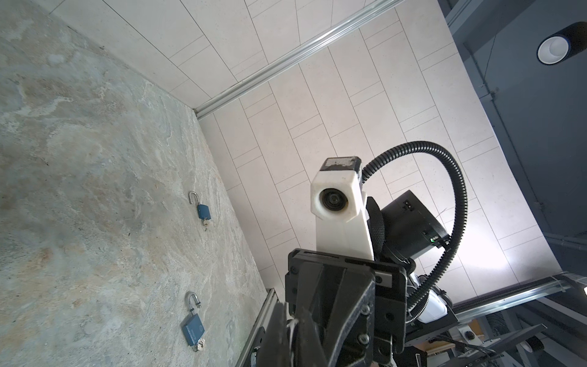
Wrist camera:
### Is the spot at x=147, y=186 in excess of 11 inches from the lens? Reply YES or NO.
YES

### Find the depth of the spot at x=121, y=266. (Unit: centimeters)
30.7 centimeters

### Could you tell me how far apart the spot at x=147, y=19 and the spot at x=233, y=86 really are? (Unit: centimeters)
35.7 centimeters

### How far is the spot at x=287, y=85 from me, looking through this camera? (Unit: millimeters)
799 millimeters

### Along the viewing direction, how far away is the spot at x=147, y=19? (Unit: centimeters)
46.7 centimeters

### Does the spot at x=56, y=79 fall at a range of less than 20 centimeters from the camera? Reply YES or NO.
NO

